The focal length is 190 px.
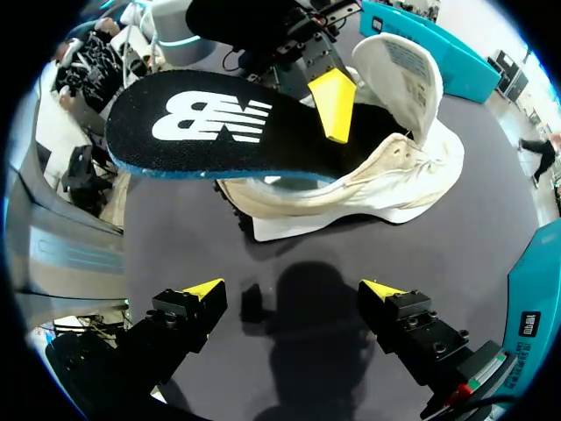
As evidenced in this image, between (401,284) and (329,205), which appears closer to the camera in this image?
(329,205)

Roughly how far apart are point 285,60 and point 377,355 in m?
0.290

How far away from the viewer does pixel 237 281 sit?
185 mm

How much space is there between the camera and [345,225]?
0.191 metres

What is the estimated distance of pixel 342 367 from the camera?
0.483 feet

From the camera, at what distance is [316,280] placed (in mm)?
179

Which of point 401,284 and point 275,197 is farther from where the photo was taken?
point 401,284

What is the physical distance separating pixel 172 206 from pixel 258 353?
0.714ft

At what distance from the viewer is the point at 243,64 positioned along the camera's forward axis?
0.113 m

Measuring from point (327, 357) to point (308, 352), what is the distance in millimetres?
22

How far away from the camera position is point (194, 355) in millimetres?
160

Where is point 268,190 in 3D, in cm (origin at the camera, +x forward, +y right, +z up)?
(11.1, -1.5, 1.5)

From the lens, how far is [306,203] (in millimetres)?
116

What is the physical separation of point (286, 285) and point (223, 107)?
0.550ft

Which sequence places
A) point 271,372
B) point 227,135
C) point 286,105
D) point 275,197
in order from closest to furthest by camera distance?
point 227,135 < point 286,105 < point 275,197 < point 271,372

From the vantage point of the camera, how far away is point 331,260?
18.3 cm

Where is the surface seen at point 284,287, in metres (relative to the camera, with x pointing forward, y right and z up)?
(0.180, -0.008, -0.073)

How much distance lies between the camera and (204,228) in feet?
0.672

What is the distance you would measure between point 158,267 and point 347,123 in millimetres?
269

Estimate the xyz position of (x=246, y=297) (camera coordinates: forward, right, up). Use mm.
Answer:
(179, -49, -88)

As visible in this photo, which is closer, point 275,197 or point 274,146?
point 274,146

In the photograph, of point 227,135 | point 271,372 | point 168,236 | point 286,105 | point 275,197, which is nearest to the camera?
point 227,135

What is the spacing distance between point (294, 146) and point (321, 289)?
14.5cm
